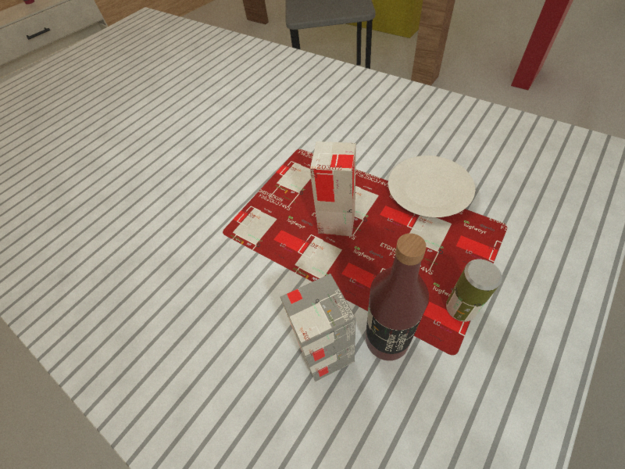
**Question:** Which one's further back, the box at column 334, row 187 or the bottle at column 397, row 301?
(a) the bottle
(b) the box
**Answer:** b

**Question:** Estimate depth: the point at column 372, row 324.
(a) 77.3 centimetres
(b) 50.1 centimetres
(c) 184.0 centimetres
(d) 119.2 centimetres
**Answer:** b

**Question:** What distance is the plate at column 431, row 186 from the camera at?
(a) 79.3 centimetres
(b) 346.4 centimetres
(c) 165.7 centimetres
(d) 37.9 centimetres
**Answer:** a

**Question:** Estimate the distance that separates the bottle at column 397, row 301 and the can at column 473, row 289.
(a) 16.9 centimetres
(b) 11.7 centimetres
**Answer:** a

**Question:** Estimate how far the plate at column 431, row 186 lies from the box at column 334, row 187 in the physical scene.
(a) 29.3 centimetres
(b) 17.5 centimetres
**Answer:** a

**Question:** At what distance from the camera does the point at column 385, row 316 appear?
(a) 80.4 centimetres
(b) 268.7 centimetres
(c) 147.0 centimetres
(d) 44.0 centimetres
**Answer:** d

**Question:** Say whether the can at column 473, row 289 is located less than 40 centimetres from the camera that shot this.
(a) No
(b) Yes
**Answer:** a

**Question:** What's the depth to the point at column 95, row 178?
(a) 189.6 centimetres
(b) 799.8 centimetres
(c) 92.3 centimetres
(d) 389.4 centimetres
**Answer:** c

